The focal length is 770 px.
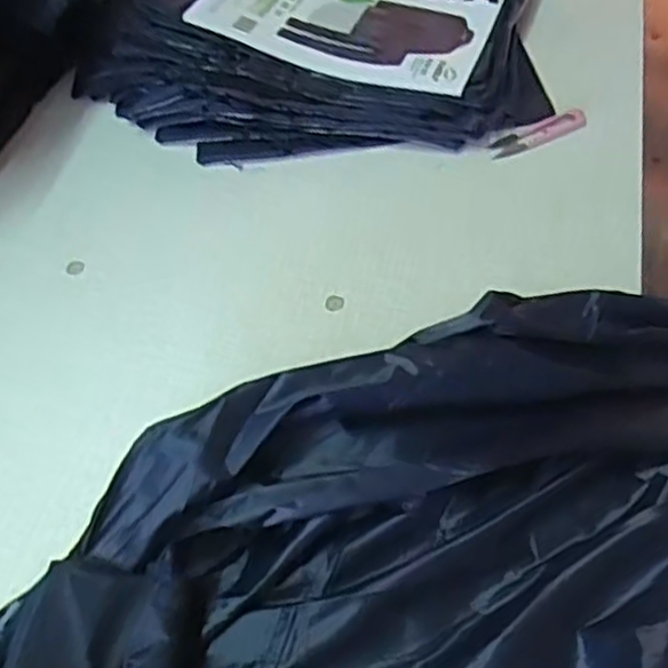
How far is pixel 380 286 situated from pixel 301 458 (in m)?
0.179

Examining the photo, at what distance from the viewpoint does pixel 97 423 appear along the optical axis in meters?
0.561

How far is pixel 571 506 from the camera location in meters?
0.481

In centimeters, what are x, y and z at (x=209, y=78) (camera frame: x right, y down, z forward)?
(-11.4, -23.9, 74.2)

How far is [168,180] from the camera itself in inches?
27.97

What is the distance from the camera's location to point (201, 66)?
2.454 ft

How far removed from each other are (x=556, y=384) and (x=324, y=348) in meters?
0.180

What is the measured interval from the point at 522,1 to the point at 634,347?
438mm

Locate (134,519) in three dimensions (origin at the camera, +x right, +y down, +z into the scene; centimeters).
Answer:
(-11.6, 11.0, 45.8)

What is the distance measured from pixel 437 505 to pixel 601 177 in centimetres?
38.3

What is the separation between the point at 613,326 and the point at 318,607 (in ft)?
0.893

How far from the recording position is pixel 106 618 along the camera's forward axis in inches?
17.79

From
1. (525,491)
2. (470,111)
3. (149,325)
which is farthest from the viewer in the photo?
(470,111)

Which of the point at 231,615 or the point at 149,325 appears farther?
the point at 149,325

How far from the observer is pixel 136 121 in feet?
2.472

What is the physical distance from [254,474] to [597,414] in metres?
0.225

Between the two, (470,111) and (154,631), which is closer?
(154,631)

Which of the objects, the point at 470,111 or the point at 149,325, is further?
the point at 470,111

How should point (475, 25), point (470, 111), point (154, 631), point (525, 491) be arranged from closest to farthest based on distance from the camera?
point (154, 631)
point (525, 491)
point (470, 111)
point (475, 25)

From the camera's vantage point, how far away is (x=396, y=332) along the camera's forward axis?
584 millimetres

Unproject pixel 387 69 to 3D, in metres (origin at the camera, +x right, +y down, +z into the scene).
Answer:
(0.053, -0.254, 0.747)

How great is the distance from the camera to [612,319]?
1.710ft

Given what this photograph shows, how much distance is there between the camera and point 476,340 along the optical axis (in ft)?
1.655
